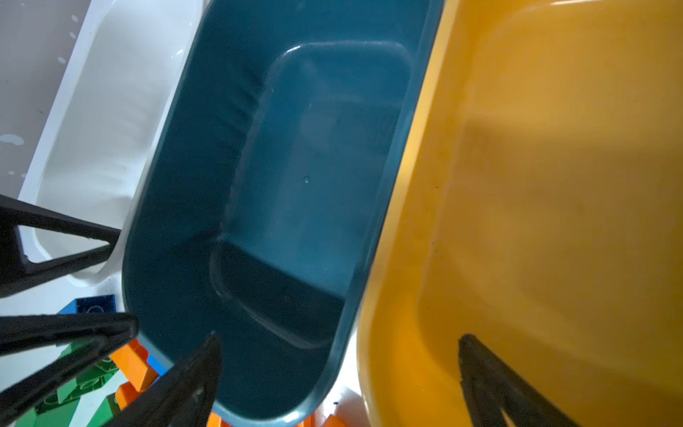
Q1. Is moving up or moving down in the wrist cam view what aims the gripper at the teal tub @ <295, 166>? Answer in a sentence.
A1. Pointing the TCP at the teal tub @ <295, 166> means moving it in the image up.

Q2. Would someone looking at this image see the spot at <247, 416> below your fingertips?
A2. Yes.

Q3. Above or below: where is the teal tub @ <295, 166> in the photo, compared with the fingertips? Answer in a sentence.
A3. The teal tub @ <295, 166> appears above the fingertips in the photo.

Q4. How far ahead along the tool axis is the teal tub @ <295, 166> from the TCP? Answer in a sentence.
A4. Counting only the direction the gripper points, the teal tub @ <295, 166> is ahead of the jaw tips by 127 mm.

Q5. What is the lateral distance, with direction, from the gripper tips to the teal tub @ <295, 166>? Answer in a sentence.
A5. The left-right offset of the teal tub @ <295, 166> with respect to the end effector is 34 mm to the left.

